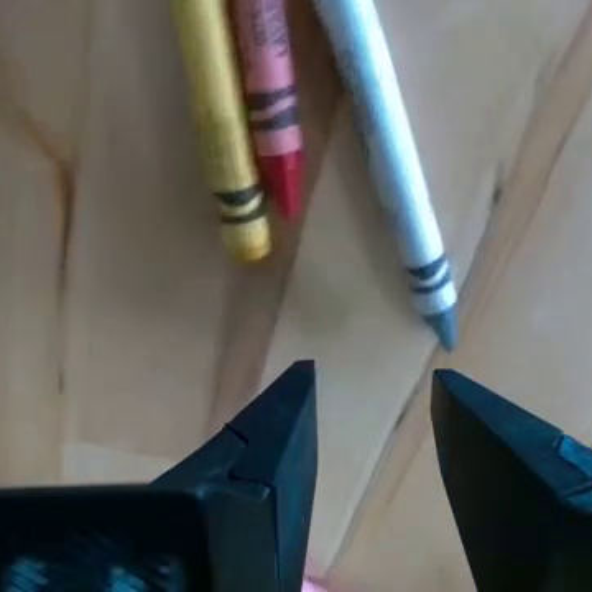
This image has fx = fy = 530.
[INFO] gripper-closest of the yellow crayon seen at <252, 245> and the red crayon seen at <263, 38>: yellow crayon
